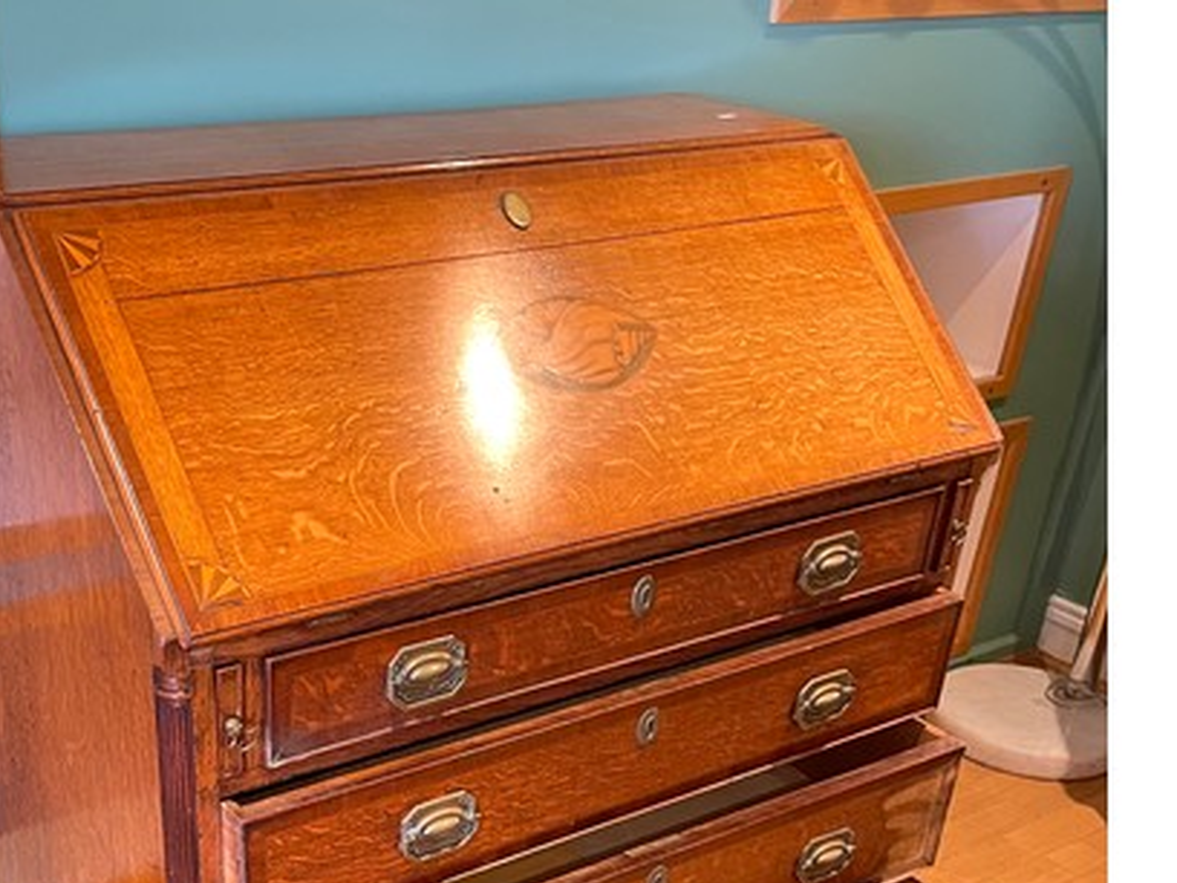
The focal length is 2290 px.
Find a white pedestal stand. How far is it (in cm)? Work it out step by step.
Position in the image: (1034, 711)
Edge pixels: (956, 737), (1097, 691)
Span in the image = sqrt((1097 - 956)**2 + (737 - 691)**2) = 148 px
Physical span ~ 22.6 cm
Distance from the camera = focal length * physical span / span in the image = 2290 * 22.6 / 148 = 349.7 cm
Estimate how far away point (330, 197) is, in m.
2.148
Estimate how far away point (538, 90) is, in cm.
257.6
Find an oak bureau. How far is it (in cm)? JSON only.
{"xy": [445, 668], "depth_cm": 208.3}
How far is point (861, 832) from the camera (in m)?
2.452
